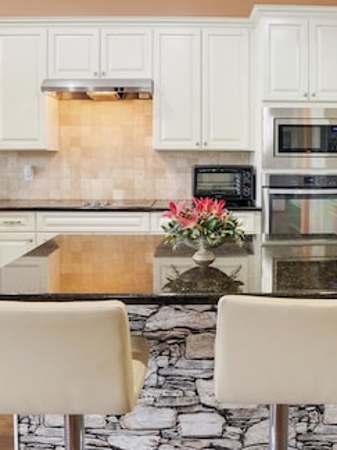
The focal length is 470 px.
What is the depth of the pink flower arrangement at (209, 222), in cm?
178.7
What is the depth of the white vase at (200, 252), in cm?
180.4
